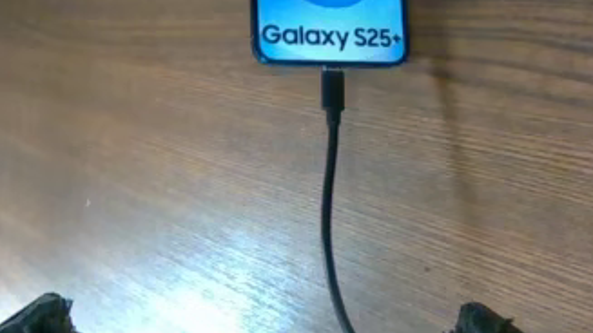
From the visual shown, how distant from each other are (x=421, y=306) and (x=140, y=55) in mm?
275

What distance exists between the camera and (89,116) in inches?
18.93

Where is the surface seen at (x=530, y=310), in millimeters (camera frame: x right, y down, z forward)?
(95, 58, 251)

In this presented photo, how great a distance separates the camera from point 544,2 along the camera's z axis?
9.63 inches

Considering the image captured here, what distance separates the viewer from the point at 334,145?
303mm

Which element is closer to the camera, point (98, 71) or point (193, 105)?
point (193, 105)

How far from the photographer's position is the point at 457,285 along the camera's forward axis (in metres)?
0.27

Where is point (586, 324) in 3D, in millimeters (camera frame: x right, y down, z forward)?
(111, 60, 237)

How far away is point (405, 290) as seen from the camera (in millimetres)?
289

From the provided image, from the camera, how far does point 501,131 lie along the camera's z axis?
25.7cm

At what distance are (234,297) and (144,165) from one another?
0.13 metres

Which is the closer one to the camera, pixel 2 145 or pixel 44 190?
pixel 44 190

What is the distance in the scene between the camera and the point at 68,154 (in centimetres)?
50.2

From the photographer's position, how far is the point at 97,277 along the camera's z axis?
46.6 cm

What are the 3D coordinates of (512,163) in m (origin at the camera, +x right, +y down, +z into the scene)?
(0.091, -0.002, 0.255)

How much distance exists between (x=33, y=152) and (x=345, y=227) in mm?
362

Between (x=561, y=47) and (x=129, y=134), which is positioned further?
(x=129, y=134)

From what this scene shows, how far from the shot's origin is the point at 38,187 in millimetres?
536

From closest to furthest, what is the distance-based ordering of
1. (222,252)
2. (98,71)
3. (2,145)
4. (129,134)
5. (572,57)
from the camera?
(572,57), (222,252), (129,134), (98,71), (2,145)

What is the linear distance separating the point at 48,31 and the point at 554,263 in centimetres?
47.5

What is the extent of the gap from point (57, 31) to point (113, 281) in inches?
9.33

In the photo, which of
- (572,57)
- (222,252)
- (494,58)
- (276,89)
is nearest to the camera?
(572,57)

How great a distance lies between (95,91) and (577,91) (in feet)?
1.21
